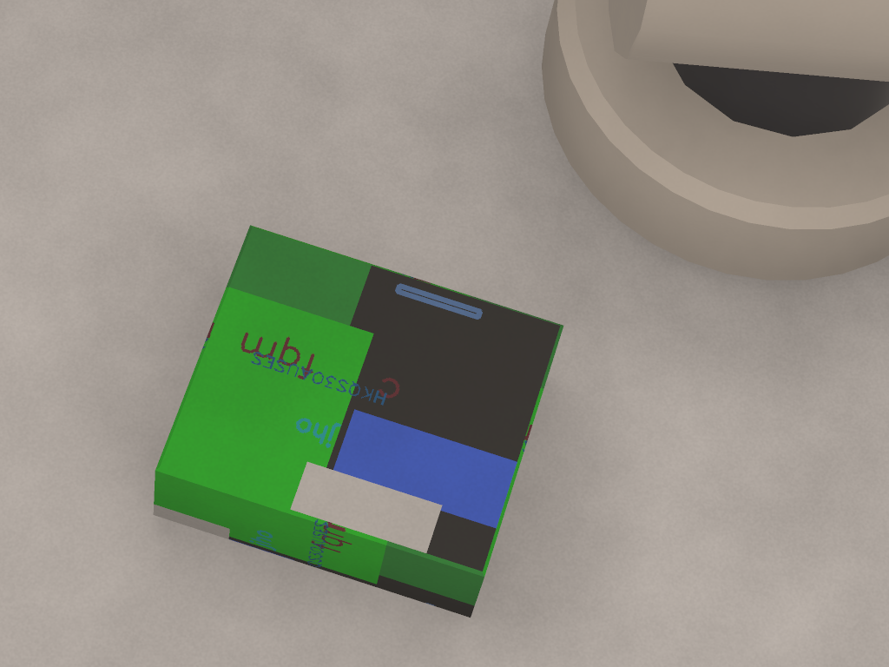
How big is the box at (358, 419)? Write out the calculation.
Actual span ≈ 7.9 cm
Endpoints: (196, 367), (517, 471)
Span in the image = √((517 - 196)² + (471 - 367)²) = 337 px
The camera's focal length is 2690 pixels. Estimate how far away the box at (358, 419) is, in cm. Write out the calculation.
Distance = focal length · actual span / span in the image = 2690 · 7.9 / 337 = 63.1 cm
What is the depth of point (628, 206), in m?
0.682
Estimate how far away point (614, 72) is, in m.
0.673
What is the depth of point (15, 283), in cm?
66.7
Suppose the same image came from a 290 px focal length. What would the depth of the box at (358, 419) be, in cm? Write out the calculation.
Distance = focal length · actual span / span in the image = 290 · 7.9 / 337 = 6.8 cm
